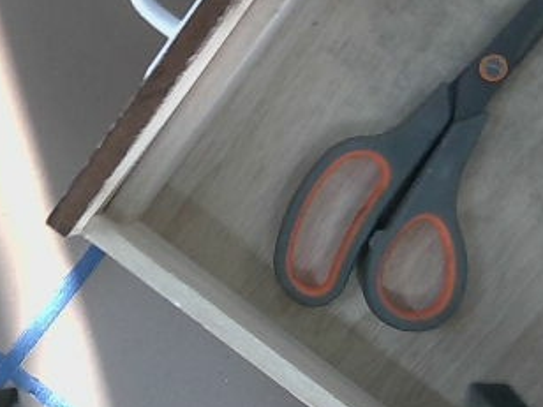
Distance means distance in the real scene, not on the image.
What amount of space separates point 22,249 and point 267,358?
8.14 inches

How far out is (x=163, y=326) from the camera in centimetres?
46.4

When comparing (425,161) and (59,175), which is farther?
(59,175)

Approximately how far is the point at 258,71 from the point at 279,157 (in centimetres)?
3.6

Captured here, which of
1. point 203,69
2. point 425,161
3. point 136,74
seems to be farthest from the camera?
point 136,74

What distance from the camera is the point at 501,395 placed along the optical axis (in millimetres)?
135

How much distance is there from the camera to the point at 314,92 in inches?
13.36

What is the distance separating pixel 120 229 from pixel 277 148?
7.7cm

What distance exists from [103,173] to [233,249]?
8.7 cm

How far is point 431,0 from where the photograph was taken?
33.6 centimetres

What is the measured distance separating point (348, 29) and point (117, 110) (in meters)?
0.157

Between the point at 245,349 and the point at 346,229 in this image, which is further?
the point at 346,229

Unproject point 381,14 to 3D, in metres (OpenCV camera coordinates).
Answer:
(0.044, -0.076, 0.337)

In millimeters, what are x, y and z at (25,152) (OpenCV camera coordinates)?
(-135, -28, 443)

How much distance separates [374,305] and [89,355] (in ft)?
0.649

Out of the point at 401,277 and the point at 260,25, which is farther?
the point at 401,277

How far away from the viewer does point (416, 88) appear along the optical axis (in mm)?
339

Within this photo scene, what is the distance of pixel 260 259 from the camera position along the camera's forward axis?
0.346 metres

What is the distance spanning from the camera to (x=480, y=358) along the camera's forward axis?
347 millimetres

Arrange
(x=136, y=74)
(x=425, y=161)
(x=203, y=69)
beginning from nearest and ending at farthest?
1. (x=203, y=69)
2. (x=425, y=161)
3. (x=136, y=74)

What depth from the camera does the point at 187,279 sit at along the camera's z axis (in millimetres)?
305

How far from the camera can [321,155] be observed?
0.340 meters

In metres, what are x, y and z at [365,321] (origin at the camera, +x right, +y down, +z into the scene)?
(0.039, 0.049, 0.347)
